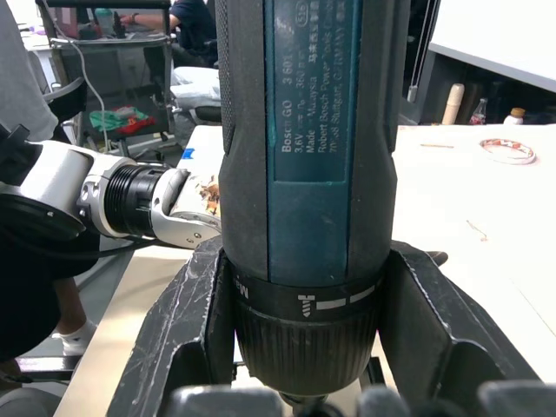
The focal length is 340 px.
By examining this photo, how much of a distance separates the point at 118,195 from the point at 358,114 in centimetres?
23.5

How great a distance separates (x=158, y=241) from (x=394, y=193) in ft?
0.821

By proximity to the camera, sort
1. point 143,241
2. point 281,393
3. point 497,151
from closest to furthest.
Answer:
point 281,393 < point 143,241 < point 497,151

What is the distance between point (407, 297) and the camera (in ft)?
0.225

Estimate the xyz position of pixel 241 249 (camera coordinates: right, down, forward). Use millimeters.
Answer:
(-8, 9, 71)

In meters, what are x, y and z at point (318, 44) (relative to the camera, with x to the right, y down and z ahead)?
(0.007, -0.028, 0.058)

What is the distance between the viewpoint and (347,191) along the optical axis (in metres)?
0.064

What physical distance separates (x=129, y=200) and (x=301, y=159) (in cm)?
22.3

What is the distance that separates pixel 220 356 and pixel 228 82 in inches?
2.04

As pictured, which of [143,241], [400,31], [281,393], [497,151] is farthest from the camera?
[497,151]

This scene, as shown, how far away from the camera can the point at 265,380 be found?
8.4 cm

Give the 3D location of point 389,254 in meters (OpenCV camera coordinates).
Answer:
(0.026, 0.011, 0.079)

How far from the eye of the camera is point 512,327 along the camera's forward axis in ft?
0.942

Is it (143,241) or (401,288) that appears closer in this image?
(401,288)

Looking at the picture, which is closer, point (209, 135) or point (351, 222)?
point (351, 222)

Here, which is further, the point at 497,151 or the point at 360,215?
the point at 497,151

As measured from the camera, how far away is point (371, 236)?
0.224 ft

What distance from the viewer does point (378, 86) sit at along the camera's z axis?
6.1cm

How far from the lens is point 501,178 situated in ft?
1.731

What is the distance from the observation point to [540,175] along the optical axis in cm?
53.9

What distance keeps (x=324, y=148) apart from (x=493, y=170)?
0.598m

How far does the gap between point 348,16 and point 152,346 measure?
6.5 centimetres

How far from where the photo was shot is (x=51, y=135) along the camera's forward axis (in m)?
0.654
